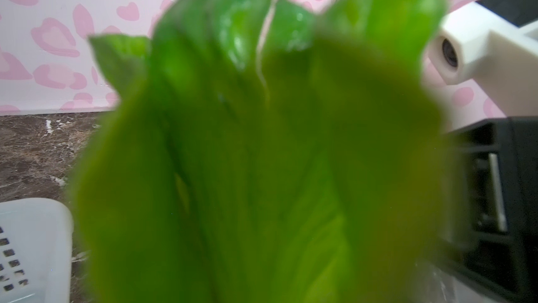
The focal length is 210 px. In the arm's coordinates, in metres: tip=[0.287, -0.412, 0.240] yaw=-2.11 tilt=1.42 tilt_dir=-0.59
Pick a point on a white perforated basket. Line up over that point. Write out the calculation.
White perforated basket: at (24, 228)
Spot straight below the gripper: below the image
Error right in the image ≈ -0.192 m
Error up in the image ≈ 0.068 m
Image right, in the arm's axes = (cos(yaw), sin(yaw)) = (cos(-2.11), sin(-2.11)) = (-0.513, -0.858)
Image up, in the arm's axes = (-sin(yaw), cos(yaw)) = (0.858, -0.513)
Move = error right × image right + error up × image up = -0.192 × (-0.513, -0.858) + 0.068 × (0.858, -0.513) = (0.157, 0.130) m
New position = tip + move = (0.287, -0.412) + (0.157, 0.130) = (0.444, -0.282) m
Length of the move = √(0.157² + 0.130²) = 0.204 m
Lined up before moving (within 0.02 m)? 0.204 ≥ 0.02, so no
